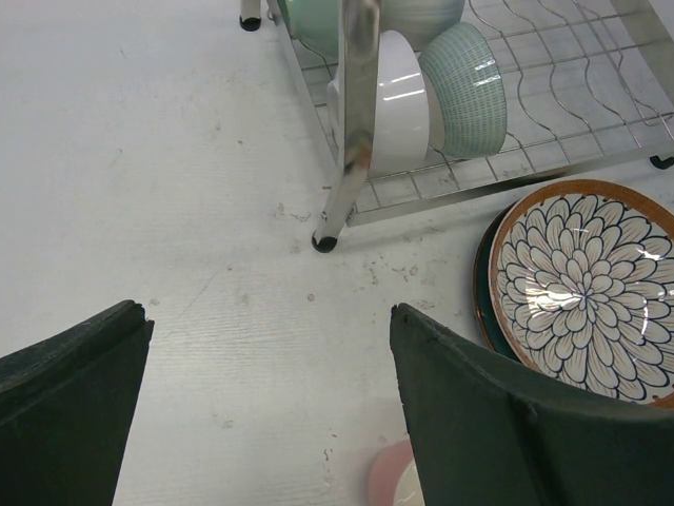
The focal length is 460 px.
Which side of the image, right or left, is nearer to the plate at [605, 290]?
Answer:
right
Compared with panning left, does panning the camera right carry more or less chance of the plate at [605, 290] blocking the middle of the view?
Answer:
more
